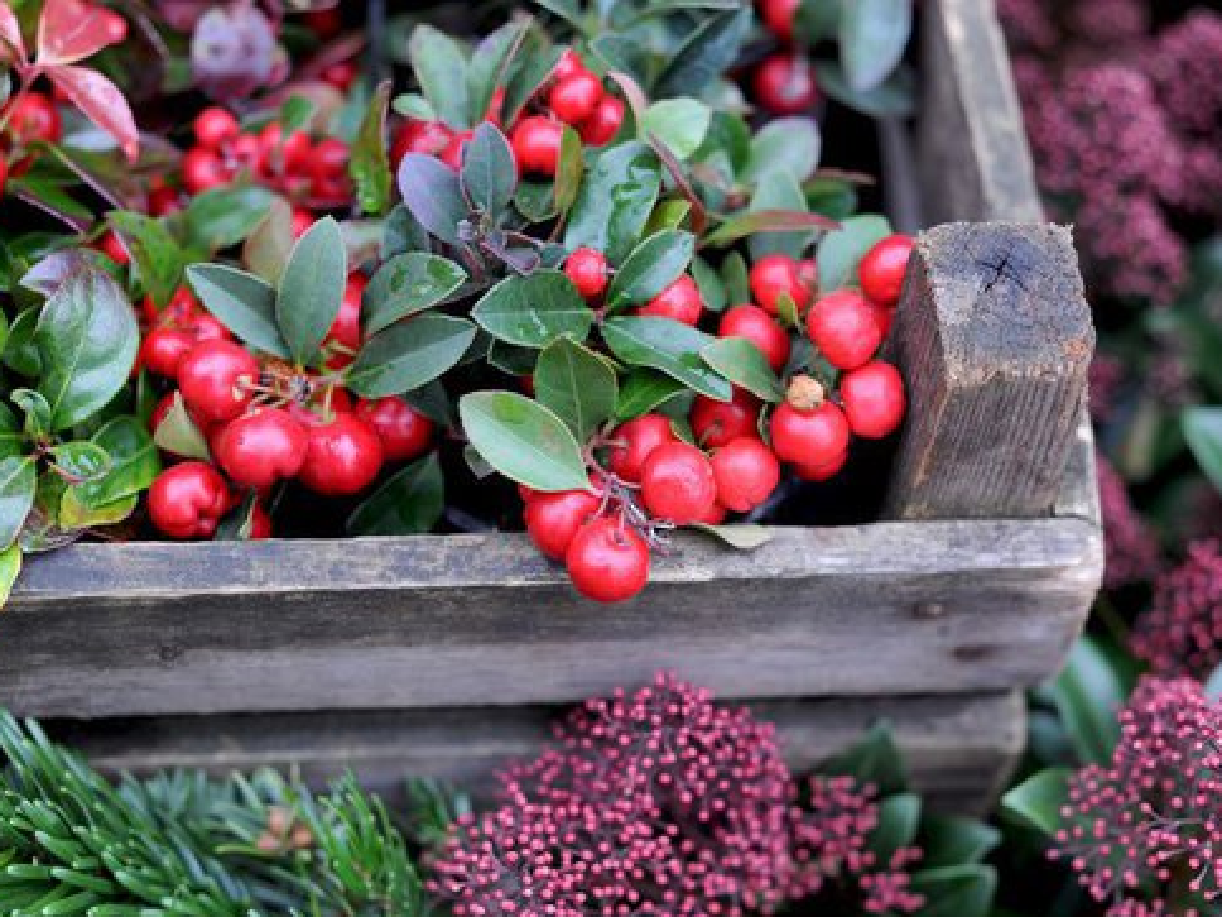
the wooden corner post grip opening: 26 millimetres
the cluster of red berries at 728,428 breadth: 41 millimetres
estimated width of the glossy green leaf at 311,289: 9 millimetres
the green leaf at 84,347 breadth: 14 millimetres
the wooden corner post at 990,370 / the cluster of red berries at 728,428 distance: 40 millimetres
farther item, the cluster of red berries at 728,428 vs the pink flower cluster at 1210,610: the pink flower cluster
